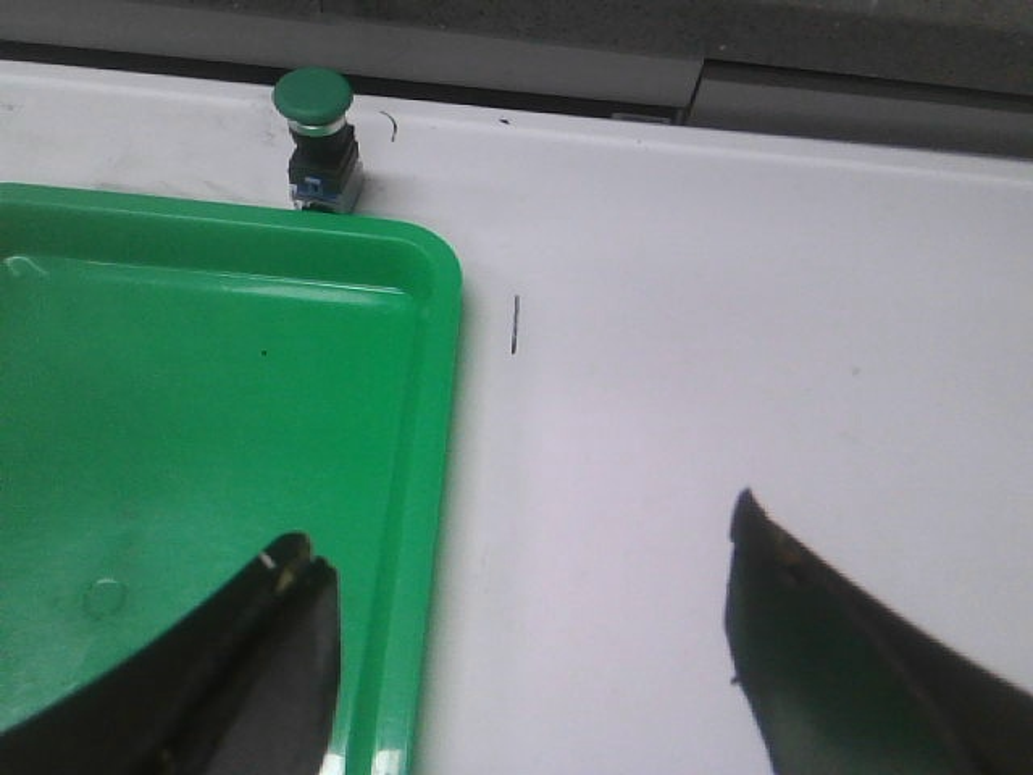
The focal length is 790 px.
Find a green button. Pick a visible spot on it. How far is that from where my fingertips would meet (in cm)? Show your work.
Where the fingertips would meet: pixel (532, 587), depth ~ 11.7 cm
Green button: pixel (310, 96), depth ~ 38.5 cm
Forward = object depth - fingertip depth = 38.5 - 11.7 = 26.8 cm
Right of the fingertips ~ -10.0 cm
Down from the fingertips ~ -16.3 cm
Straight-line distance = sqrt(forward**2 + right**2 + down**2) = sqrt(26.8**2 + (-10.0)**2 + (-16.3)**2) = 32.9 cm
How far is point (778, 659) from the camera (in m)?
0.095
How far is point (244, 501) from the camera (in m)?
0.349
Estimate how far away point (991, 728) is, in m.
0.064
